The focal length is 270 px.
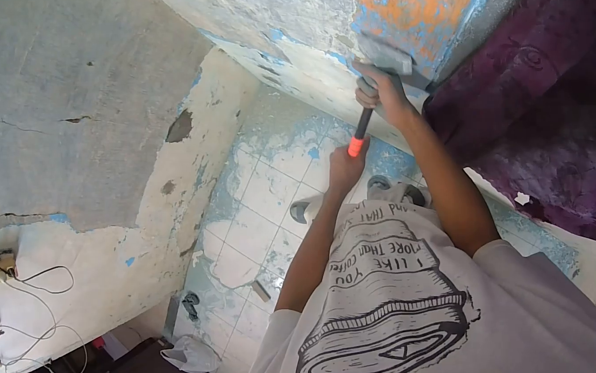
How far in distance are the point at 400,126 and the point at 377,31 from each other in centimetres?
16.6

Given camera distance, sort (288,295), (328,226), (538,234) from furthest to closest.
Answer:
(538,234), (328,226), (288,295)

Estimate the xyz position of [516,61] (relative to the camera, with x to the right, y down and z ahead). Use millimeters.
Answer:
(181, -106, 156)

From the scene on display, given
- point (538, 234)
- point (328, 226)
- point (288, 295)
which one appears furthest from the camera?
point (538, 234)

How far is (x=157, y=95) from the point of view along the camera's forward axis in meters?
0.951

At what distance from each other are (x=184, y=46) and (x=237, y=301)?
156.9 centimetres

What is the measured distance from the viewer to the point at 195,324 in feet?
5.969

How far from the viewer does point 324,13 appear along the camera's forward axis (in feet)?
1.252

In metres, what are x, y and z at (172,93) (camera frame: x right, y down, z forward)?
(-0.546, -0.378, 1.024)

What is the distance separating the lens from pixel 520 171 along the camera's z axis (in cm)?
51.0

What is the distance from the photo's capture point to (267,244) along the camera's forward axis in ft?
5.510

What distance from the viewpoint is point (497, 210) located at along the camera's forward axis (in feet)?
4.347

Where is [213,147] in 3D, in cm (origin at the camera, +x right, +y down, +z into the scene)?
(-48.7, -21.6, 150.5)

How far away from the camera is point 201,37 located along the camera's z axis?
96.3 centimetres

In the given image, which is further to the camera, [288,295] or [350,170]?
[350,170]

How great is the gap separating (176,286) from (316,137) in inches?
56.59

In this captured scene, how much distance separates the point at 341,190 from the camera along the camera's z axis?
1.788 ft

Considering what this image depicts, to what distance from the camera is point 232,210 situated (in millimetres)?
1739

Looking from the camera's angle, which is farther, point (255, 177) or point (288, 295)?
point (255, 177)

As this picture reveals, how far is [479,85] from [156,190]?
1.321m

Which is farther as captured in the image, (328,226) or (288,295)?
(328,226)

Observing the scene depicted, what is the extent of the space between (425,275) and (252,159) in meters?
1.485

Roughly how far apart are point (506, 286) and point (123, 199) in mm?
1243
